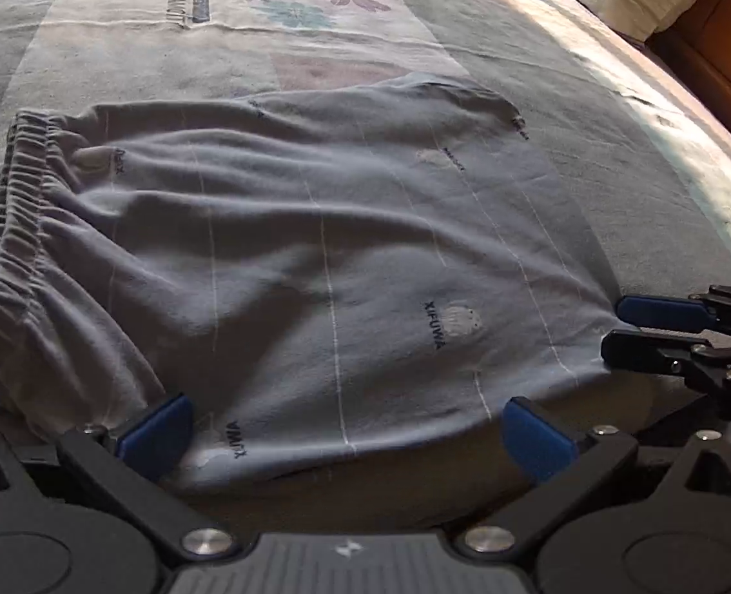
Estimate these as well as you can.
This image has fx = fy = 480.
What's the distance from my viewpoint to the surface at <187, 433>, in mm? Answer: 127 millimeters
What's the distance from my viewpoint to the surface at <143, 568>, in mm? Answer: 52 millimeters
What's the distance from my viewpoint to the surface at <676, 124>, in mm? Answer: 540 millimeters
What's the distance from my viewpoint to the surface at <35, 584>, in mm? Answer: 43 millimeters
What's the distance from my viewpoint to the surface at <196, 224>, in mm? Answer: 168 millimeters
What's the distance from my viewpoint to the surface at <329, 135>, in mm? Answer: 234 millimeters
